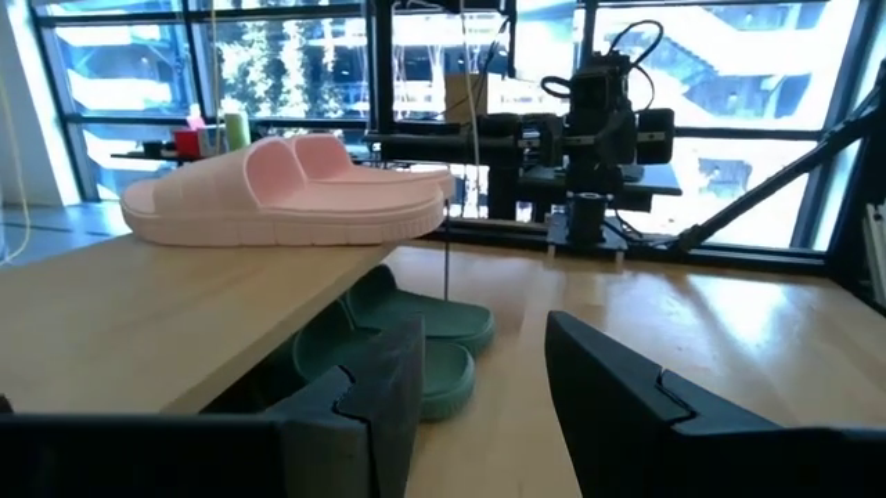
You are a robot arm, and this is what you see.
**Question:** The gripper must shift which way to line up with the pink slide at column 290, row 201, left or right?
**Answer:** left

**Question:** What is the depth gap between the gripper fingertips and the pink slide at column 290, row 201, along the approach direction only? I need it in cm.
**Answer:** 20.9

